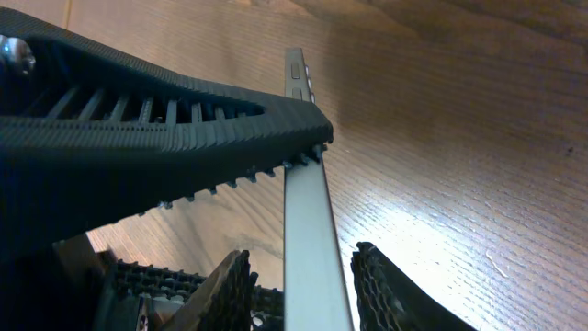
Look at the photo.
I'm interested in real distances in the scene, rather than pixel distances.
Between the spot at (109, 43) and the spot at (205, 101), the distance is 0.501 metres.
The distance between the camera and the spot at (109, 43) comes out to 0.454 metres.
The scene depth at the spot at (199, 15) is 0.316 metres.
